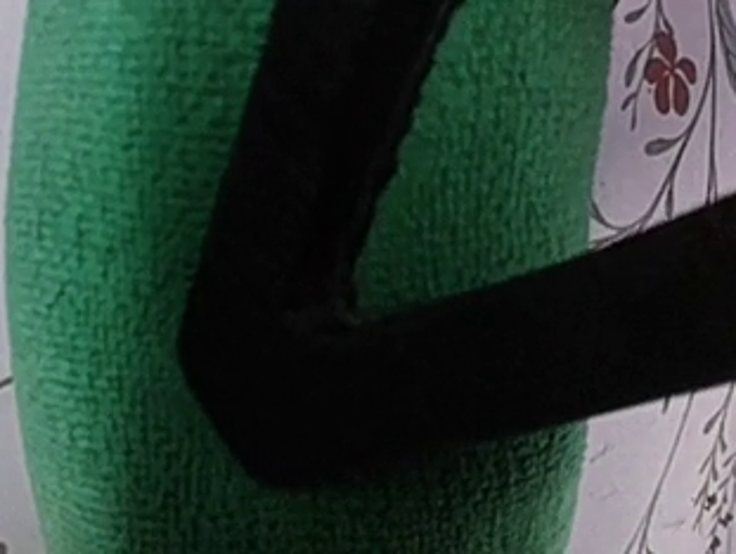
estimated depth of the spot at pixel (140, 533)	6.7cm.
additional distance the spot at pixel (713, 107) beyond the spot at pixel (60, 261)	9.0cm.
the spot at pixel (164, 247) camera range	6.1cm.
the spot at pixel (282, 339) camera range	6.0cm.
